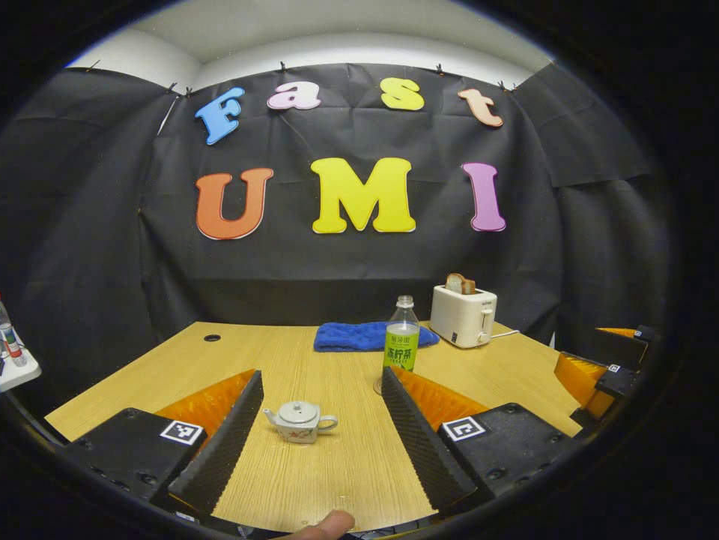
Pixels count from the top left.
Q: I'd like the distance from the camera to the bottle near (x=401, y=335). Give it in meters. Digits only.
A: 0.359
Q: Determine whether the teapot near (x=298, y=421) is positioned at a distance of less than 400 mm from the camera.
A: Yes.
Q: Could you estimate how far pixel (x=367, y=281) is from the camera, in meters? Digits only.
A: 0.736
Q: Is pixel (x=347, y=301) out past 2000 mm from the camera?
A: No.
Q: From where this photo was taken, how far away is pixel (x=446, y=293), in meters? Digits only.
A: 0.620
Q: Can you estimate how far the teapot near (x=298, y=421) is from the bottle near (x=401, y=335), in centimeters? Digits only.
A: 20.9
